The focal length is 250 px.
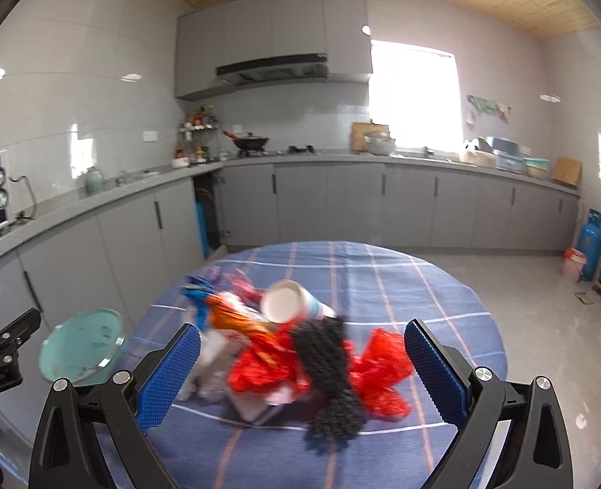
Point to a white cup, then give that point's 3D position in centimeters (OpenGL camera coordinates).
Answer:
[286, 301], at (-1.5, -6.2, -27.2)

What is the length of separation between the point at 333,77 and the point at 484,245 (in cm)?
199.4

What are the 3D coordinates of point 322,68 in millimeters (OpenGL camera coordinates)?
(186, 1496, -1760)

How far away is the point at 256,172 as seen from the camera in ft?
6.109

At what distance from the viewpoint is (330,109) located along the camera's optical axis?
6.964ft

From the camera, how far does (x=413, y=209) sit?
181.6 cm

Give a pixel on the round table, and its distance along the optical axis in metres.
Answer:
(425,278), 0.453 metres

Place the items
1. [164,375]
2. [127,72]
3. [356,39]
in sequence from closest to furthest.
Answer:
[164,375] < [127,72] < [356,39]

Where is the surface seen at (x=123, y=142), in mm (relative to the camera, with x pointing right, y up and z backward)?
(-1286, 757, -1389)

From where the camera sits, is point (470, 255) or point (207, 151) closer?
point (470, 255)

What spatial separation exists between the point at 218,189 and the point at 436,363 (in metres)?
2.060

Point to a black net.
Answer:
(331, 376)

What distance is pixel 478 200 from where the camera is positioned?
170.0cm

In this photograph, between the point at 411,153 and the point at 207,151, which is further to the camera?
the point at 207,151

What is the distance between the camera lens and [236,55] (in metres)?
1.699

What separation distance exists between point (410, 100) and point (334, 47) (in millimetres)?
906

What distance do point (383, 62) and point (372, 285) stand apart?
242.9cm

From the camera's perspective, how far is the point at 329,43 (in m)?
1.583

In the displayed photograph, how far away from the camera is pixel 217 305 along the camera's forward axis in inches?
8.80

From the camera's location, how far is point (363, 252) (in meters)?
0.586

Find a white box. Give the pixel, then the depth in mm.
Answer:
[254, 410], 195 mm
